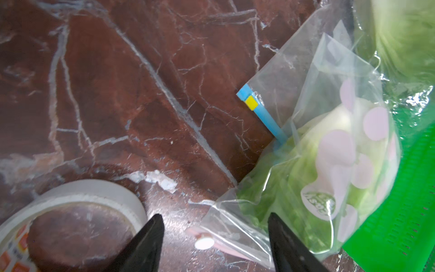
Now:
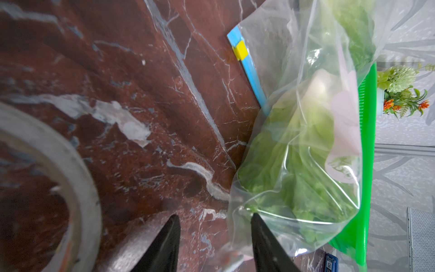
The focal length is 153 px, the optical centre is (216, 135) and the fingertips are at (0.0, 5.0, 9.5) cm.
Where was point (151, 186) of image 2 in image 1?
[178, 215]
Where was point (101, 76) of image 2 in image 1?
[148, 158]
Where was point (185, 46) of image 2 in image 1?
[201, 120]
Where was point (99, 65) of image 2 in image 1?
[147, 152]
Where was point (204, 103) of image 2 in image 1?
[217, 156]
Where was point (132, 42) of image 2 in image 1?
[164, 133]
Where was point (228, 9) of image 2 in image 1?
[242, 71]
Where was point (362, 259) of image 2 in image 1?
out of view
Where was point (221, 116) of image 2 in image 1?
[234, 163]
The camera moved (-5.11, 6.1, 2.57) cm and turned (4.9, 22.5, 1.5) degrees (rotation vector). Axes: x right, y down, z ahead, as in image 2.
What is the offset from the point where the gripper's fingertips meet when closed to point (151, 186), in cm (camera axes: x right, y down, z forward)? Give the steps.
Match in image 1: (178, 215)
Lens distortion: small
Corrected for the turn = (178, 215) rotated by (-4.9, -22.5, -1.5) degrees = (101, 254)
Parallax in y = 254 − 186 = 68 px
Pixels from centre = 254 − 135 = 119 px
Depth = (focal length × move down − pixels from centre × move ahead) ÷ parallax = (153 × 6.1 − 119 × 2.57) ÷ 68 = (933.3 − 305.83) ÷ 68 = 627.47 ÷ 68 = 9.2 cm
Right of the camera ≈ -3.9 cm
Down from the camera ≈ 2.9 cm
Offset = (right, down, depth) − fingertips = (-3.9, 2.9, 9.2) − (0.0, 5.0, 9.5) = (-3.9, -2.1, -0.3) cm
Between the fingers? no
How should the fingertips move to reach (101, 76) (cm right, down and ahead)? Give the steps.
Match in image 1: (148, 158)
Lens distortion: small
Corrected for the turn = (148, 158) rotated by (-4.9, -22.5, -1.5) degrees = (53, 185)
Parallax in y = 185 − 76 = 109 px
Pixels from centre = 185 − 135 = 50 px
Depth = (focal length × move down − pixels from centre × move ahead) ÷ parallax = (153 × 6.1 − 50 × 2.57) ÷ 109 = (933.3 − 128.5) ÷ 109 = 804.8 ÷ 109 = 7.4 cm
Right of the camera ≈ -5.6 cm
Down from the camera ≈ -2.7 cm
Offset = (right, down, depth) − fingertips = (-5.6, -2.7, 7.4) − (0.0, 5.0, 9.5) = (-5.6, -7.7, -2.1) cm
Between the fingers? no
